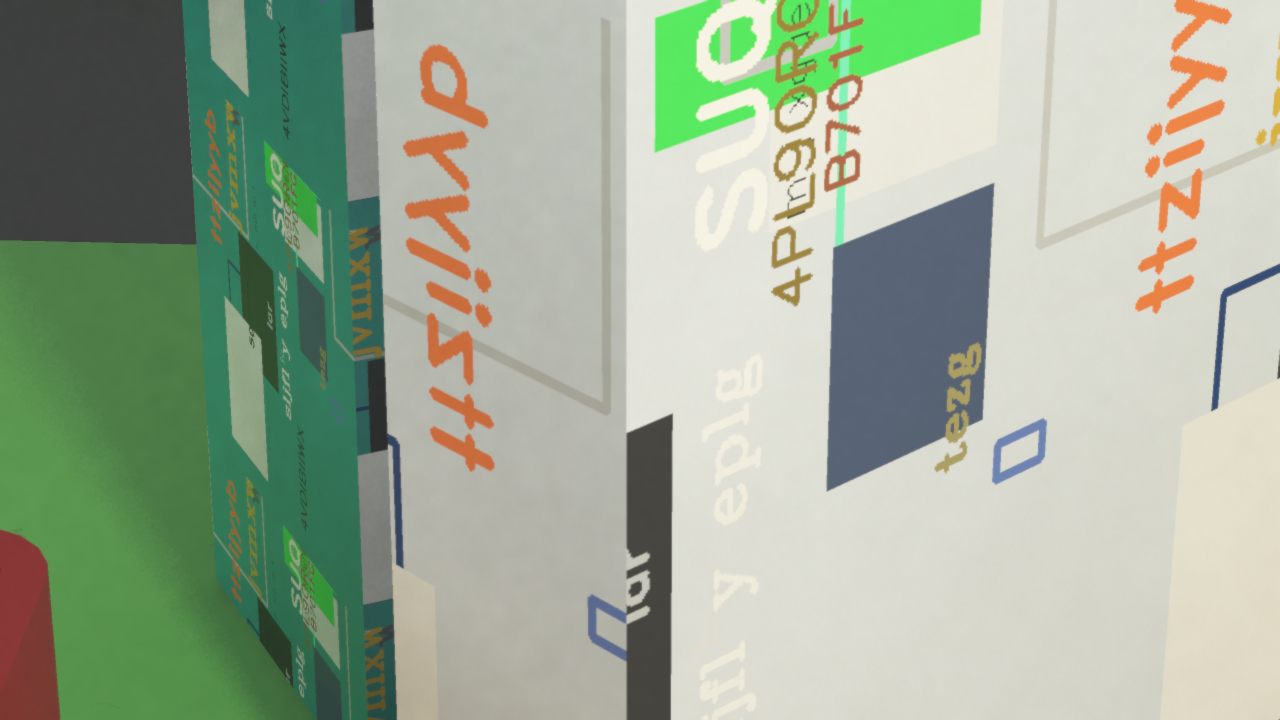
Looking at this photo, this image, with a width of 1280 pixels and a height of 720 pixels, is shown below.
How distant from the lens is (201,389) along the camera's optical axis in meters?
0.771

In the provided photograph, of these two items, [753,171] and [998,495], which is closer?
[753,171]

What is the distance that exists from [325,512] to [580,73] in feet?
0.520

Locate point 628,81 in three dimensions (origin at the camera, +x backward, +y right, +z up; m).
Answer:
(-0.477, -0.002, 0.037)

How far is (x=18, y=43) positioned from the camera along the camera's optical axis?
1.021m

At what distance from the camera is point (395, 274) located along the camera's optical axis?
530 mm

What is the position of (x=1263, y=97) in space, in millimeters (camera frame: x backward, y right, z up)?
(-580, 101, 42)

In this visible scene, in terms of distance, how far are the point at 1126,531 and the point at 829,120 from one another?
0.120 metres

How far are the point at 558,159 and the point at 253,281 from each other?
0.153 m

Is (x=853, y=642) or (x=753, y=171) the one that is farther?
(x=853, y=642)

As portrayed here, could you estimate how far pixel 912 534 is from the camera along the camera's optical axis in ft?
1.818

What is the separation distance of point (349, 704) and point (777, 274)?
0.155 metres

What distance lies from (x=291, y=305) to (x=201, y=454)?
0.135 meters

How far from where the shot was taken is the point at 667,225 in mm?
492

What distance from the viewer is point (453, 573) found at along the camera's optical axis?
1.781ft

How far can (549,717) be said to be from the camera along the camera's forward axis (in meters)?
0.536

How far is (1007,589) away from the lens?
1.892 feet

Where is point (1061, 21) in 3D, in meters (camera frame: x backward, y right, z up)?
(-0.537, 0.063, 0.051)

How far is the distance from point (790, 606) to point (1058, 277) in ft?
0.224

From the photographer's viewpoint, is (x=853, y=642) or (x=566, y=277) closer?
(x=566, y=277)

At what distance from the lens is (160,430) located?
2.474ft
